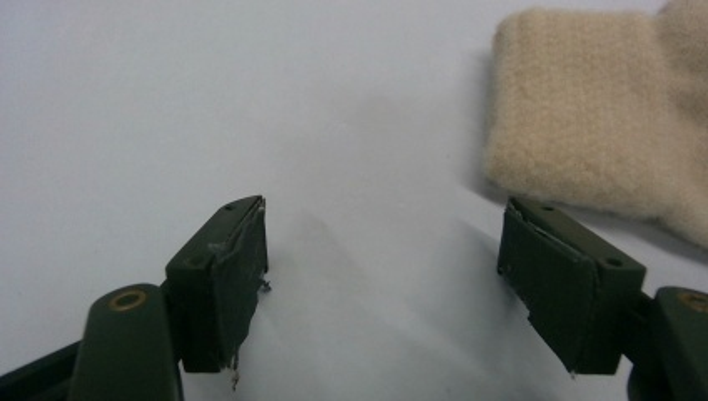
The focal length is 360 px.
[request] What depth does the camera see the surface at (632, 192) at? Round it. Tell me briefly.
[reply] That's 4 inches.
[request] Checking: how far is the surface at (156, 67) from my camera right now? Round it. Tell me briefly.
[reply] Roughly 6 inches.
[request] distance from camera to the surface at (448, 274)? Round it. Tell me briefly.
[reply] Roughly 4 inches.
[request] Of the surface at (244, 154) and the surface at (348, 27), which sits deeper in the scene? Tell me briefly.
[reply] My answer is the surface at (348, 27).
[request] Report the depth value at the surface at (458, 259). Round it. Tell me briefly.
[reply] It's about 4 inches away.
[request] What's the distance to the surface at (533, 19) from the camera position? Round it. Tell me briefly.
[reply] Roughly 5 inches.
[request] Tell me the distance between the surface at (632, 192) and the surface at (533, 19). Round it. Tell me briefly.
[reply] Best guess: 3 inches.
